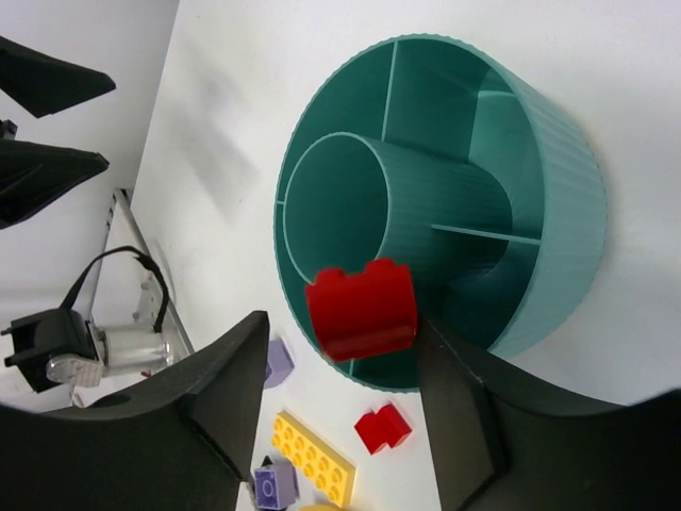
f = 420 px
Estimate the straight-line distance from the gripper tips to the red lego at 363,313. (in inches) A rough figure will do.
1 in
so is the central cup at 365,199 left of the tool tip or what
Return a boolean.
false
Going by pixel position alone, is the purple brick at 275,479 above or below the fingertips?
below
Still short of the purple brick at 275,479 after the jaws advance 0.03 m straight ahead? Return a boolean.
false
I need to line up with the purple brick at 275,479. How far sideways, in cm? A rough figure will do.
left: 6 cm
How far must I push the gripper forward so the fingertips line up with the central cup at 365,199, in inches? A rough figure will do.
3 in
